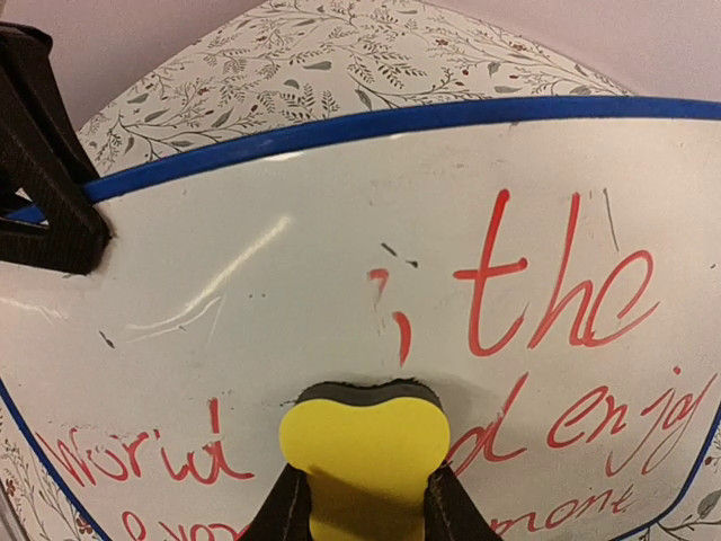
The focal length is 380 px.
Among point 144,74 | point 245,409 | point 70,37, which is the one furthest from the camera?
point 144,74

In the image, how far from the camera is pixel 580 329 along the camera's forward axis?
0.092 meters

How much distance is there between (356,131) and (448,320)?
0.048m

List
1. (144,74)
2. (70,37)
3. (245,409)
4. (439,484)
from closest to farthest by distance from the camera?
(439,484) → (245,409) → (70,37) → (144,74)

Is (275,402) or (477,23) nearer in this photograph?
(275,402)

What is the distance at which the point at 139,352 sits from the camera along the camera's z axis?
92 millimetres

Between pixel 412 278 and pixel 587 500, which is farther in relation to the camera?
pixel 587 500

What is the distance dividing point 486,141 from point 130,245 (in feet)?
0.285

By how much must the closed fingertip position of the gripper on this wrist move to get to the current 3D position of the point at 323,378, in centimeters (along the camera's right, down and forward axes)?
(-1.1, -2.5, 0.0)

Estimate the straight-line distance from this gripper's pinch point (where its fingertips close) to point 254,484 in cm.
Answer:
4.2

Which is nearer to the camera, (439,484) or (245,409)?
(439,484)

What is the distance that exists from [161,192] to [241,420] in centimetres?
6.4

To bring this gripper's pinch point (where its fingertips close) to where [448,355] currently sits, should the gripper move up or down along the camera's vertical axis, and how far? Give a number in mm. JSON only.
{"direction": "up", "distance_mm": 31}

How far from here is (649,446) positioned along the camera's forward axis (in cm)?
10.8

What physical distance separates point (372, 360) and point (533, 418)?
53 mm

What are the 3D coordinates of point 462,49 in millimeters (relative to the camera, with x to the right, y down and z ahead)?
(112, -246, 373)

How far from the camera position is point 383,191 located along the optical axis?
0.264 ft

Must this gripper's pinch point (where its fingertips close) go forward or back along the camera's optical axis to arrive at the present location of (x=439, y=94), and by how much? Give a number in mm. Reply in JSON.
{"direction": "forward", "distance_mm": 240}

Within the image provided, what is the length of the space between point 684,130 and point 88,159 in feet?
0.537

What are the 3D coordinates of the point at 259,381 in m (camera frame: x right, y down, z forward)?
(-0.027, 0.029, 0.094)

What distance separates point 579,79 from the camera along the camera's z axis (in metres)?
0.344

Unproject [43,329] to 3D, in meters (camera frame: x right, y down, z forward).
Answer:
(-0.098, 0.019, 0.089)

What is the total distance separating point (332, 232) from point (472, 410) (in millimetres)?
61

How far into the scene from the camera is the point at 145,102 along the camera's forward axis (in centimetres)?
37.6

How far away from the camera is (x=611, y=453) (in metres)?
0.107

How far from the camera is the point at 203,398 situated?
3.78 inches

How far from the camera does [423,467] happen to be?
0.077 metres
